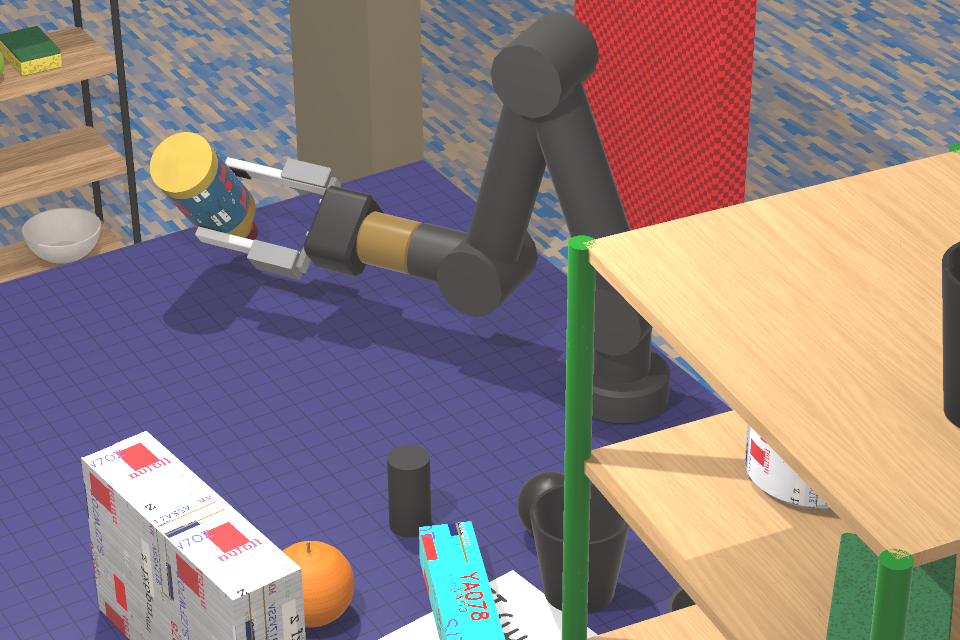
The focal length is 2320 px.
Figure out whether the box at pixel [182, 553] or the point at [73, 299] is nearer the camera. Answer in a sentence. In the depth comparison of the point at [73, 299] and the box at pixel [182, 553], the closer one is the box at pixel [182, 553].
The cylinder at pixel [409, 490] — depth? Answer in a sentence. Along the camera's viewing axis, the cylinder at pixel [409, 490] is 6.3ft out.
What's the distance from my viewpoint to the bottle at pixel [203, 185]? Answer in a sentence. The bottle at pixel [203, 185] has a depth from the camera of 7.1ft.
What is the depth value of the point at [213, 634]? Answer in a sentence. In this image, the depth of the point at [213, 634] is roughly 5.5ft.
How far does the camera sit from the point at [691, 181]? Answer in a sentence. The depth of the point at [691, 181] is 10.8ft.
